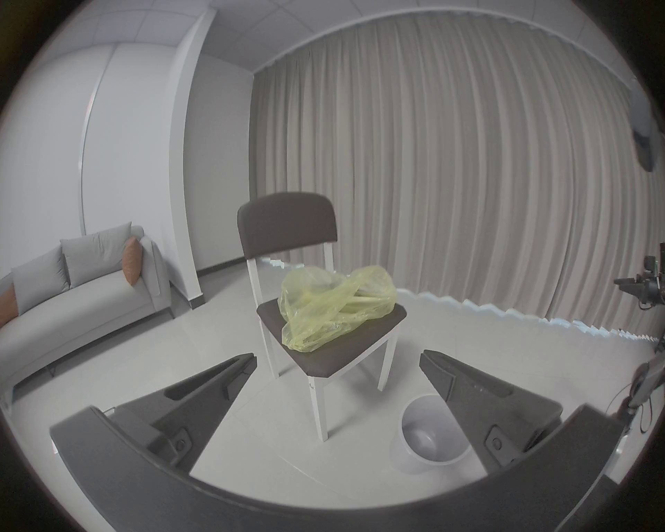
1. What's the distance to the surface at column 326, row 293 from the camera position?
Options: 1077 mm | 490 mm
490 mm
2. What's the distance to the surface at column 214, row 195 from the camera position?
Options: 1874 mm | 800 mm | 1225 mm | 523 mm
1874 mm
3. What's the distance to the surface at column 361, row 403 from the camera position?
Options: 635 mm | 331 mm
635 mm
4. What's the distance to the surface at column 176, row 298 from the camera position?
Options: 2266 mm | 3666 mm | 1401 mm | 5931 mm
1401 mm
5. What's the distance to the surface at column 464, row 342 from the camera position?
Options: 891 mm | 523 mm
891 mm
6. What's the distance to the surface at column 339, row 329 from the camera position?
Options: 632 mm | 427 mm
427 mm
